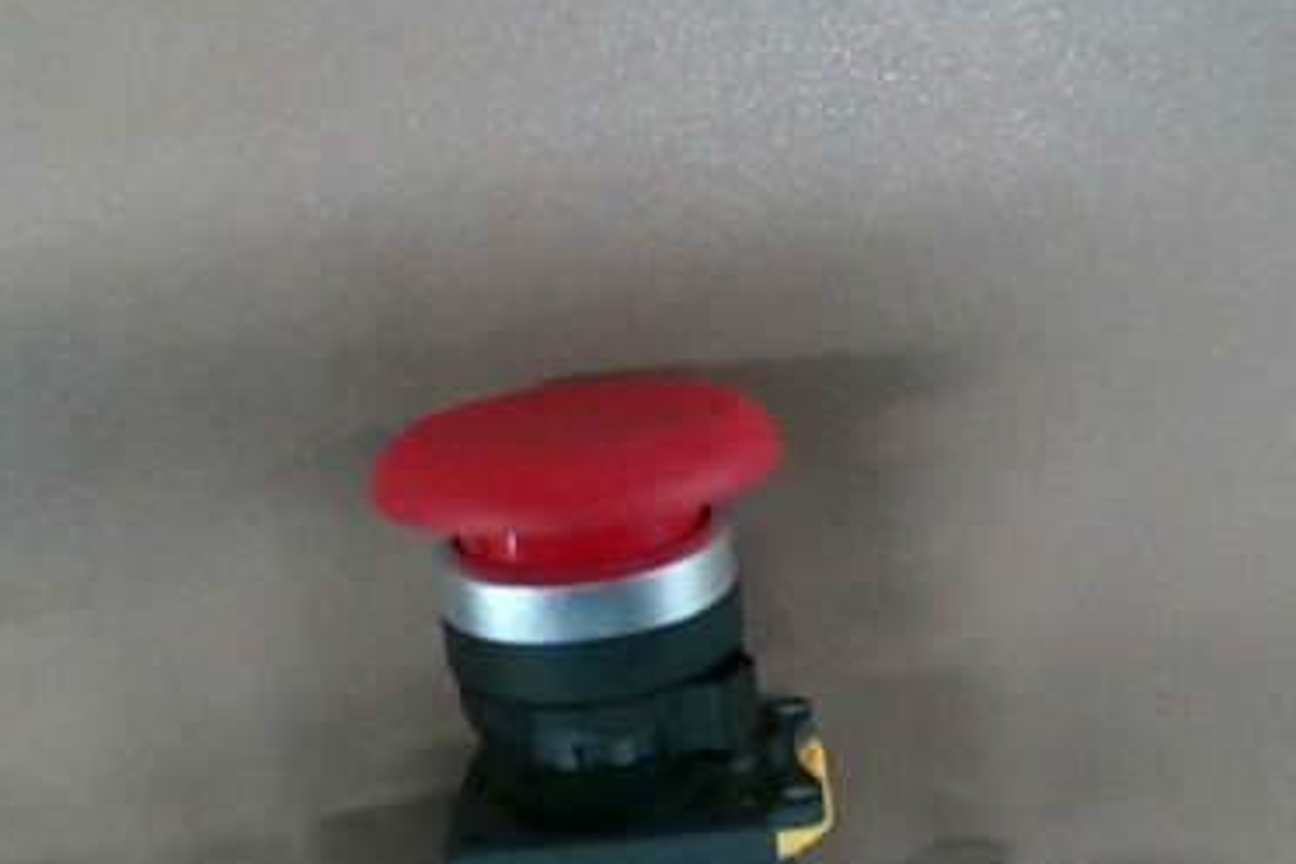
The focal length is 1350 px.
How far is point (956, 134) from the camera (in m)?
0.144
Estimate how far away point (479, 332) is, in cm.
14.8
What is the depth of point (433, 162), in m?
0.144
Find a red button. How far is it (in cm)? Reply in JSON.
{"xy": [566, 482], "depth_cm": 12.6}
